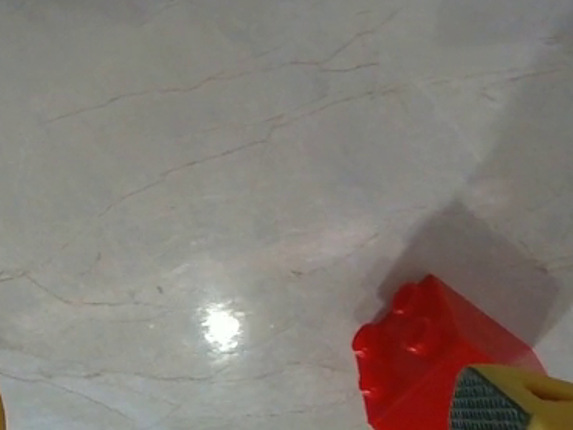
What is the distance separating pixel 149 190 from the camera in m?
0.161

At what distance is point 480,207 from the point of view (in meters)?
0.164

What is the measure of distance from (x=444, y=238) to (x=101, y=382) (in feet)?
0.360

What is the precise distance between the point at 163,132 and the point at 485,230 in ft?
0.288

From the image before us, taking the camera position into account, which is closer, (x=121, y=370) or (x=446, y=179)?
(x=446, y=179)

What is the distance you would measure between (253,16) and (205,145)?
0.114 ft

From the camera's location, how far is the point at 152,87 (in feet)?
0.493

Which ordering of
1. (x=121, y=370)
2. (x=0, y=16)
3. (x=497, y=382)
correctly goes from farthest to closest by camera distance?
(x=121, y=370) → (x=0, y=16) → (x=497, y=382)

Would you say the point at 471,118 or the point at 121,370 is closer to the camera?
the point at 471,118

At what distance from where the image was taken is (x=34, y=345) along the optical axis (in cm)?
18.1

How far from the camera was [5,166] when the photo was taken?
15.8 centimetres

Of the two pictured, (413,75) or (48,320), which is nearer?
(413,75)

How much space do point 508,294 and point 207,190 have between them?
0.086 m

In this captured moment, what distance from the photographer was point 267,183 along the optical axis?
0.161 meters

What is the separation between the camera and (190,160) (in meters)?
0.158

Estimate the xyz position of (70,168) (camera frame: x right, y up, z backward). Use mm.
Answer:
(-58, 12, -158)

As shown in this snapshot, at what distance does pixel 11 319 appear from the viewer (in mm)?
177

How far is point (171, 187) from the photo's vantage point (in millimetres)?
161

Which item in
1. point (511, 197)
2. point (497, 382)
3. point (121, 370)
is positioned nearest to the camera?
point (497, 382)

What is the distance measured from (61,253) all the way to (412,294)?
0.097 metres

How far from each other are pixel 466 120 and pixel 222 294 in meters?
0.080

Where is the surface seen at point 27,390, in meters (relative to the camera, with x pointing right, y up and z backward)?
(-0.081, -0.055, -0.187)

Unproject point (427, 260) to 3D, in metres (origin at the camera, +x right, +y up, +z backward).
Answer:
(0.037, -0.012, -0.170)
